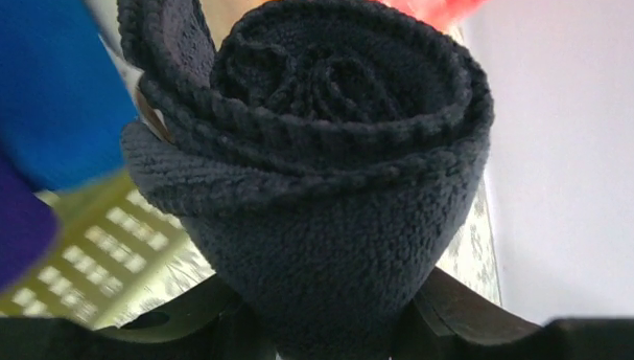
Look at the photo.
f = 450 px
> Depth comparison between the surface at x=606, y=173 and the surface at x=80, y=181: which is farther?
surface at x=606, y=173
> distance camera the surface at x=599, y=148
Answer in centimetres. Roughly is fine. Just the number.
56
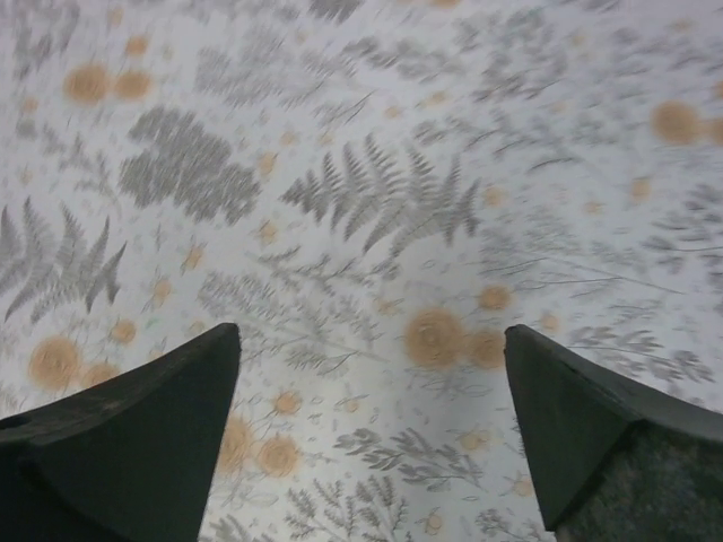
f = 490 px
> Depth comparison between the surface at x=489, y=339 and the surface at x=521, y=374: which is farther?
surface at x=489, y=339
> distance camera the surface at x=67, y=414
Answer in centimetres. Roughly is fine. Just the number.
8
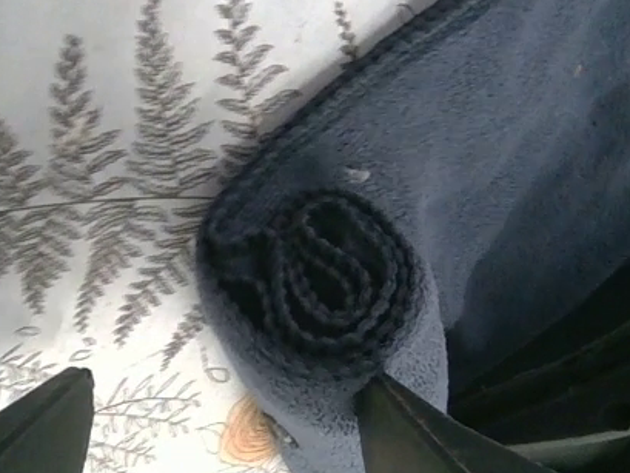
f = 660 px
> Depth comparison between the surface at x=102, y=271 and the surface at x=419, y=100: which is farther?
surface at x=419, y=100
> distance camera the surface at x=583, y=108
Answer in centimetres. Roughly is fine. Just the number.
22
